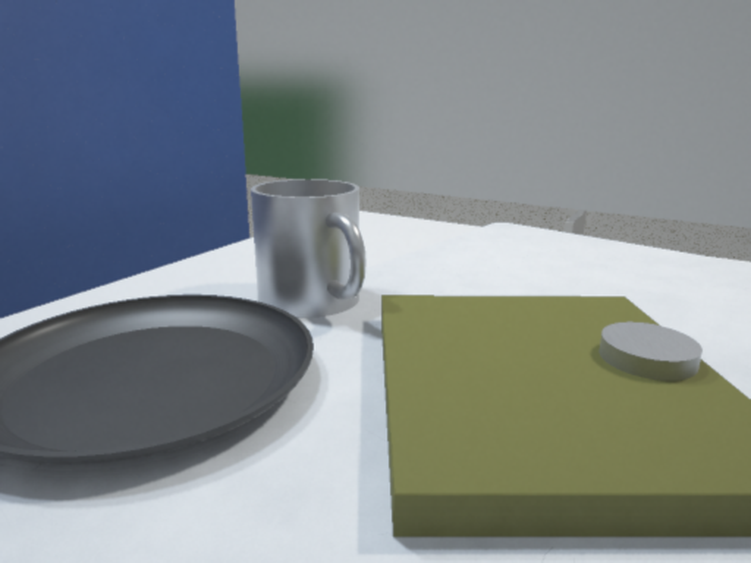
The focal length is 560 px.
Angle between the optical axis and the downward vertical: 71°
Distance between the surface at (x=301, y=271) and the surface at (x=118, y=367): 12.4 cm
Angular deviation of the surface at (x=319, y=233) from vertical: 0°
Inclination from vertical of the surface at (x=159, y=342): 90°
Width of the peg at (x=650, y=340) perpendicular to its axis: 4.6 cm
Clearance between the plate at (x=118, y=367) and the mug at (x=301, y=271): 1.9 cm
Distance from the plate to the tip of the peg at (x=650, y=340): 1.0 cm
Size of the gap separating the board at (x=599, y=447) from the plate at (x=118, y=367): 3.8 cm
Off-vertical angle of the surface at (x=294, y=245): 0°
